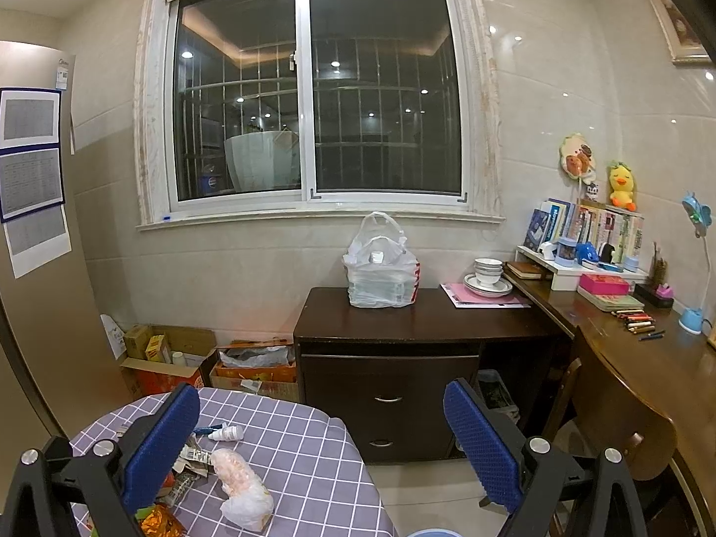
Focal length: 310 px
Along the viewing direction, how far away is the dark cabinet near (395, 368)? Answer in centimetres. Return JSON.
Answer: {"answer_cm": 87.6}
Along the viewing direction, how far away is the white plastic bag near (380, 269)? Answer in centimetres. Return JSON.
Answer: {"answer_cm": 98.5}
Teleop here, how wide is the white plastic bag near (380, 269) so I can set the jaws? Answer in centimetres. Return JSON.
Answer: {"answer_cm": 24.5}
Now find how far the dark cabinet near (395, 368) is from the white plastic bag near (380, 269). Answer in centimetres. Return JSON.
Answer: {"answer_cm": 32.2}
